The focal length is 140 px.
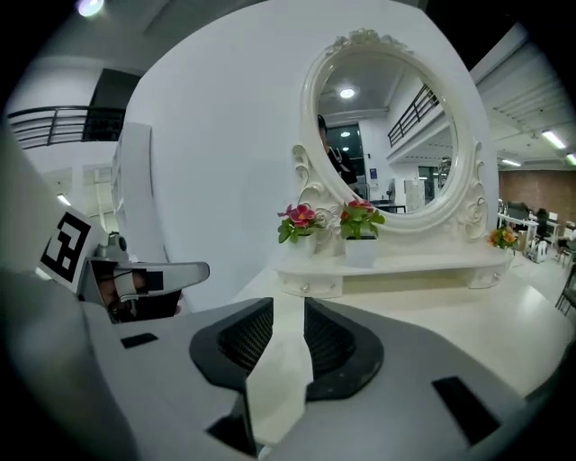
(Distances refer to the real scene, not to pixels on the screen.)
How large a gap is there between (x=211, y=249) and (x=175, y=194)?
1.383 feet

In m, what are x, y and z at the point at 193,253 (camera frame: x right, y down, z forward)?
(-0.563, 0.144, 0.707)

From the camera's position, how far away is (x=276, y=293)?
365 mm

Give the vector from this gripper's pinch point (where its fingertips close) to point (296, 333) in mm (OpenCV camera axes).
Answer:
(22, 154, 124)

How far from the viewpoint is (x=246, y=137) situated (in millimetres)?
435

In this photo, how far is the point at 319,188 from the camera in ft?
1.174

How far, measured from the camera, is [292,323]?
25.6 cm

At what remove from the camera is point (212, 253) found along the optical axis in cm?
63.9

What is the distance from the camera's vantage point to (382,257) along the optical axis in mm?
298

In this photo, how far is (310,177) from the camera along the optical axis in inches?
14.44

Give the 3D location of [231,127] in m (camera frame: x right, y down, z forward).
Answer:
(-0.226, -0.404, 0.442)

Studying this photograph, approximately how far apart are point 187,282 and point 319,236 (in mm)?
333

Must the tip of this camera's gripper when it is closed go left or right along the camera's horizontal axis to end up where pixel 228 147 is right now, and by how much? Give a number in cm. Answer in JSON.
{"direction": "left", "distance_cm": 23.5}

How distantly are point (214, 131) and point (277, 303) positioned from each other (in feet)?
2.280

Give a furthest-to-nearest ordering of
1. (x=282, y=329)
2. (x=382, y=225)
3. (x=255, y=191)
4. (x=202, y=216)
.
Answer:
(x=202, y=216), (x=255, y=191), (x=382, y=225), (x=282, y=329)

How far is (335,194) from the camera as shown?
34.4cm

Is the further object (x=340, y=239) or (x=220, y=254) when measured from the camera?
(x=220, y=254)

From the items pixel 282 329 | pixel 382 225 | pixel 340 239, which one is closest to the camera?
pixel 282 329

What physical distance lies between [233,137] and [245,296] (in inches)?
22.45

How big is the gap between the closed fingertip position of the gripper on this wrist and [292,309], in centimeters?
23.4

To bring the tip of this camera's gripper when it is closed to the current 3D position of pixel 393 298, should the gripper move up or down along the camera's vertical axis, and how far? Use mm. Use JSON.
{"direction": "down", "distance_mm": 112}

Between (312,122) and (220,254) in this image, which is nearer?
(312,122)

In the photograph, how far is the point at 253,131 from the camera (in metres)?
0.420

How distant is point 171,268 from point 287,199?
0.378m

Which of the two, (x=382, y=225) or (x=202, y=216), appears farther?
(x=202, y=216)

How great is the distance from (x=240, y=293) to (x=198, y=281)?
29.4 centimetres

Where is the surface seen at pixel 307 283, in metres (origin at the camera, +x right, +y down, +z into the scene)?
(0.045, 0.131, 0.316)
